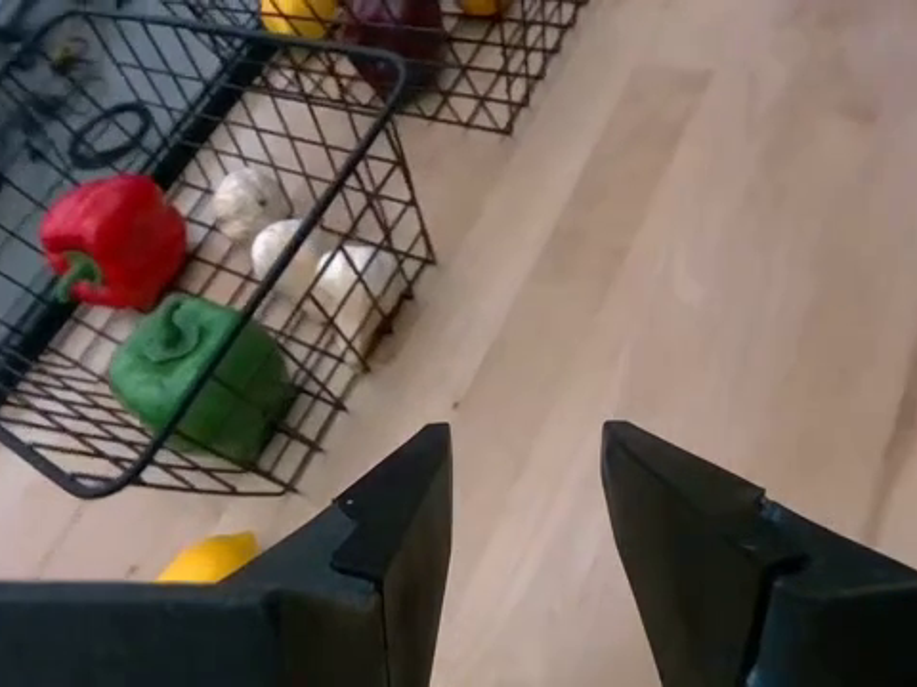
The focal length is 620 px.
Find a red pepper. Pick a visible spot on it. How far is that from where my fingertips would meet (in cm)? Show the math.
Where the fingertips would meet: pixel (522, 457), depth ~ 11.0 cm
Red pepper: pixel (113, 237), depth ~ 37.0 cm
Forward = object depth - fingertip depth = 37.0 - 11.0 = 26.0 cm
Right of the fingertips ~ -22.2 cm
Down from the fingertips ~ -8.6 cm
Straight-line distance = sqrt(forward**2 + right**2 + down**2) = sqrt(26.0**2 + (-22.2)**2 + (-8.6)**2) = 35.3 cm
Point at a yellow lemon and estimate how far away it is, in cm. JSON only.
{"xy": [216, 556], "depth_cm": 28.1}
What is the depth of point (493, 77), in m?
0.429
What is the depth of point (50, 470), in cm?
22.2
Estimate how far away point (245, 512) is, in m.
0.332
